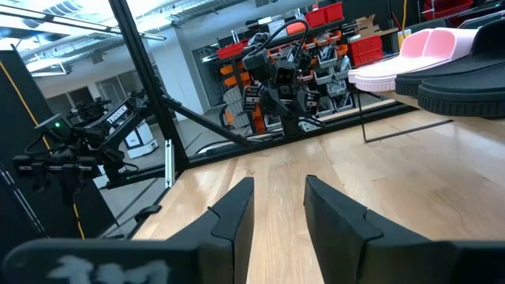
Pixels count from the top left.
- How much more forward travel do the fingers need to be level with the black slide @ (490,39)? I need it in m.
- 0.25 m ahead.
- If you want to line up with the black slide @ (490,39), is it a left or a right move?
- right
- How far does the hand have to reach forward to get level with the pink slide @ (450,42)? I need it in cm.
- Still 30 cm.
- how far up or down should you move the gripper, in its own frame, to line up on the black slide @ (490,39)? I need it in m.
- You'd move 0.07 m up.
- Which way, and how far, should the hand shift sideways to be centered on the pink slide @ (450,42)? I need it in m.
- That's 0.27 m to the right.
